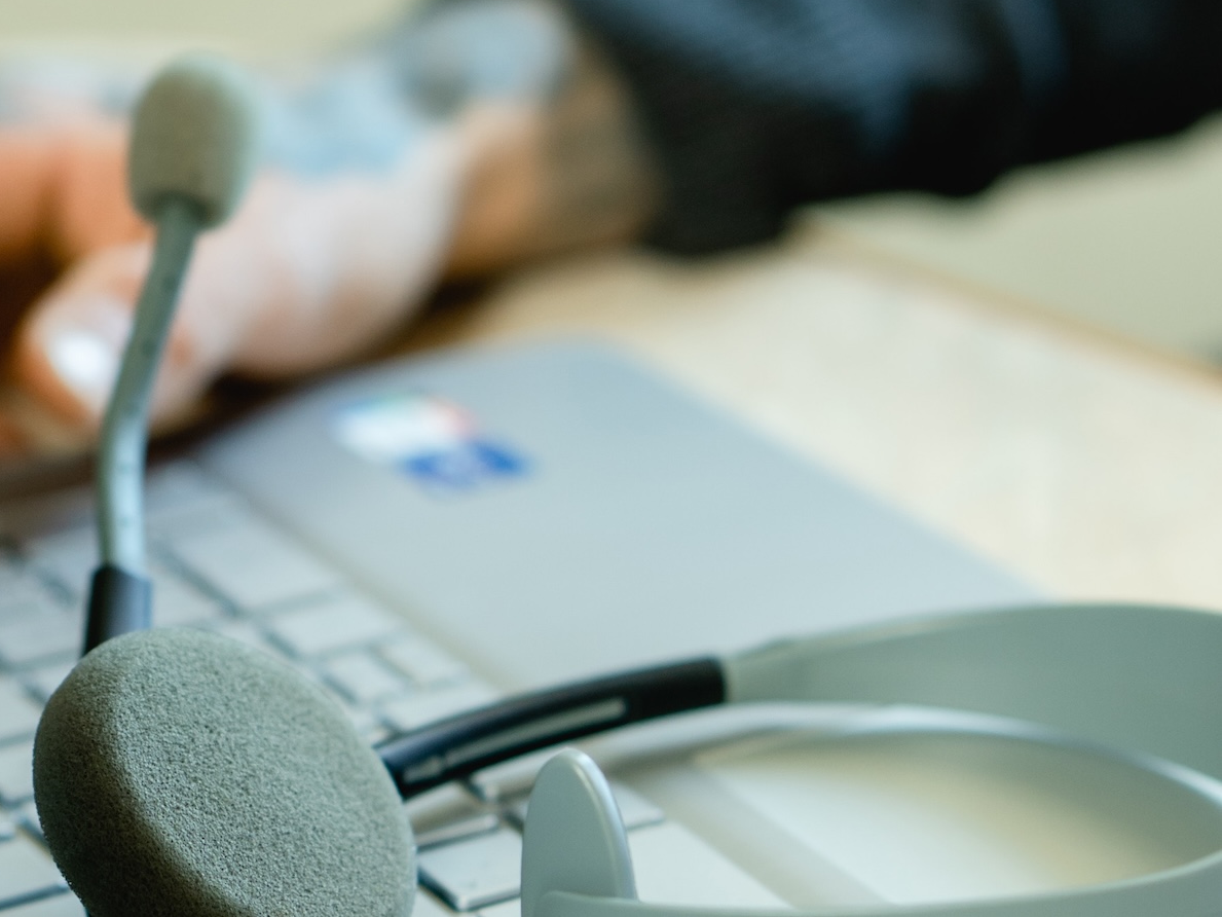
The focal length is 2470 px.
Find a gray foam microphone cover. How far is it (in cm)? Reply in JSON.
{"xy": [194, 137], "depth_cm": 40.6}
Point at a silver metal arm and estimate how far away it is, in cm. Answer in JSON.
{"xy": [140, 392], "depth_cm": 41.4}
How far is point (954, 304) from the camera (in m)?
0.581
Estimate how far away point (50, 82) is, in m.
0.572
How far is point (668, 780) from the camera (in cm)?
39.4
